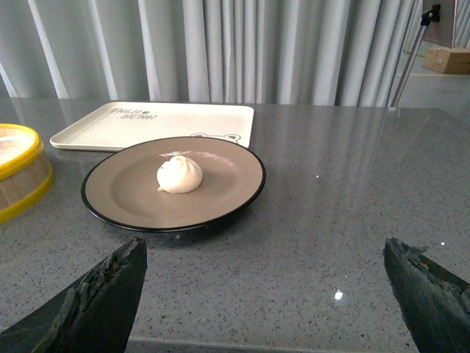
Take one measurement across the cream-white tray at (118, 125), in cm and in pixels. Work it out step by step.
True span ≈ 38.4 cm
Edges: (68, 126), (251, 126)
Apparent span = 251 - 68 = 183 px
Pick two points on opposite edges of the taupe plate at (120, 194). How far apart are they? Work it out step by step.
True span ≈ 21.5 cm
Edges: (81, 194), (265, 174)
Apparent span = √((265 - 81)² + (194 - 174)²) = 185 px
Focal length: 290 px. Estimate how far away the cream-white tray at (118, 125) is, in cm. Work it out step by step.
Depth = focal length · true span / apparent span = 290 · 38.4 / 183 = 60.9 cm
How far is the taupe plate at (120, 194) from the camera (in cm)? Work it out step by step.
Depth = focal length · true span / apparent span = 290 · 21.5 / 185 = 33.7 cm
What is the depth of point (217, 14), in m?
0.693
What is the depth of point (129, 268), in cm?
8.7
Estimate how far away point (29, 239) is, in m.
0.337
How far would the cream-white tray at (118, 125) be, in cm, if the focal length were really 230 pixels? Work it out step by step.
Depth = focal length · true span / apparent span = 230 · 38.4 / 183 = 48.3 cm
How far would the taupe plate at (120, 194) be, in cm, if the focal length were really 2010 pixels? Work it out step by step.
Depth = focal length · true span / apparent span = 2010 · 21.5 / 185 = 233.6 cm
